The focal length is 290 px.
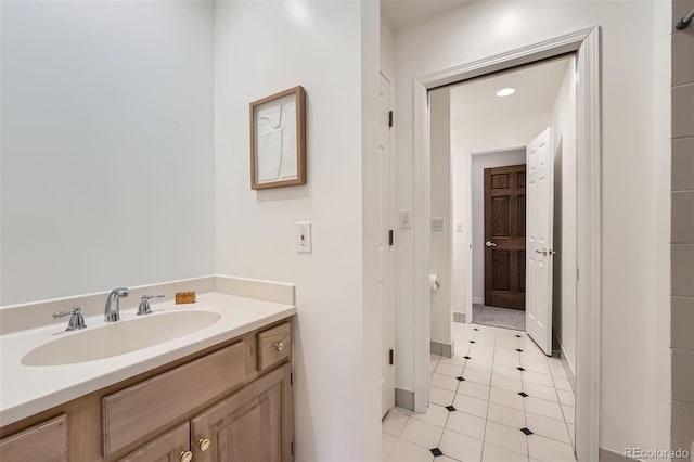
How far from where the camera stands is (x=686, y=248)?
1.13m

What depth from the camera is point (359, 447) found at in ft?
3.61

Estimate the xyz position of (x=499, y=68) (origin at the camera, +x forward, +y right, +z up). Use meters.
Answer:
(1.67, 0.87, 0.93)

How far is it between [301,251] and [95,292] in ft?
2.67

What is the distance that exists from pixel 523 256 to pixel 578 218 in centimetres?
289

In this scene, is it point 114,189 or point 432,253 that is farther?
point 432,253

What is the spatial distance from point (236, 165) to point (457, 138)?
10.6ft

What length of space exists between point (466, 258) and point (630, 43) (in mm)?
2700

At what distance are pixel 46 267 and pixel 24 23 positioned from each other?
0.83 meters

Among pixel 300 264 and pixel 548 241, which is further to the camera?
pixel 548 241

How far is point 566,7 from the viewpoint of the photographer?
4.83 ft

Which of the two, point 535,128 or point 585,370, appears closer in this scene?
point 585,370

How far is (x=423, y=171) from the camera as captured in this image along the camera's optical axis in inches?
72.9

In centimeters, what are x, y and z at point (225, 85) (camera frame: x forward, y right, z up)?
(152, -63, 76)

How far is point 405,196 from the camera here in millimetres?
1893

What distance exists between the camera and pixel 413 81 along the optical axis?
1.88 meters

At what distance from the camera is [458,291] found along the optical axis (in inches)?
148

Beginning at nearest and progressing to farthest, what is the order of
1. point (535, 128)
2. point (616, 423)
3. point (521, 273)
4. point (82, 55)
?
point (82, 55), point (616, 423), point (535, 128), point (521, 273)

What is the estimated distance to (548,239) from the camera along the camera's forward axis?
268 cm

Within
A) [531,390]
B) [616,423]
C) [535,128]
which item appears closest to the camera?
[616,423]

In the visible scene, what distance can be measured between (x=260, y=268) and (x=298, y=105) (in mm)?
736

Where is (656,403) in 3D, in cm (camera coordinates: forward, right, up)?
(125, 133, -74)

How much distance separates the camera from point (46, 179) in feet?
3.39
